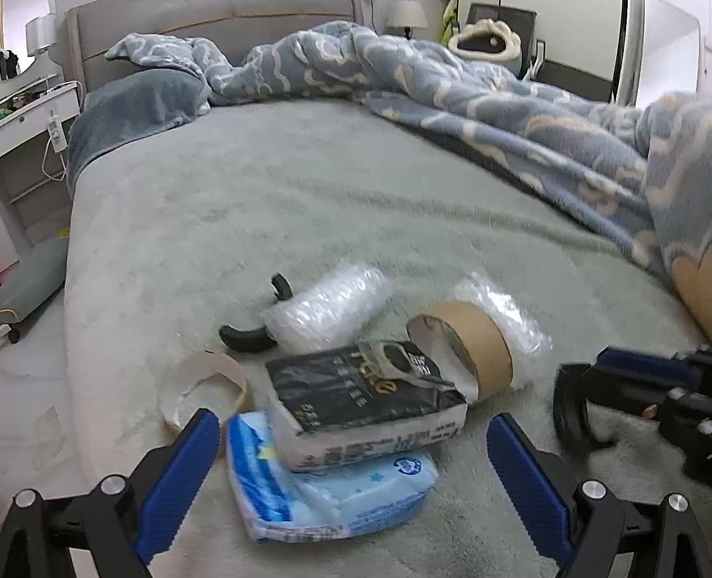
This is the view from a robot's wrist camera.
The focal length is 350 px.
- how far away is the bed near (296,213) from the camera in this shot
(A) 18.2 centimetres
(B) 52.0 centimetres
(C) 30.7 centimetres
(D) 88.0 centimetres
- (C) 30.7 centimetres
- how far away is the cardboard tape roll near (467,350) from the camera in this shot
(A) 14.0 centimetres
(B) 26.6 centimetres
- (A) 14.0 centimetres
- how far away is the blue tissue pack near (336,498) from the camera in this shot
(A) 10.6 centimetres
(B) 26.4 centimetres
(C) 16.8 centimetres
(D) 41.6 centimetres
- (A) 10.6 centimetres
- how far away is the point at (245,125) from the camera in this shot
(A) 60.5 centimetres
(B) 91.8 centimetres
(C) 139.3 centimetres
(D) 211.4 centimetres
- (A) 60.5 centimetres
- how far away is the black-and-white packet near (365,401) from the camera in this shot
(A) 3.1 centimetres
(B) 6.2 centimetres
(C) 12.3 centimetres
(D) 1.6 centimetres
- (C) 12.3 centimetres
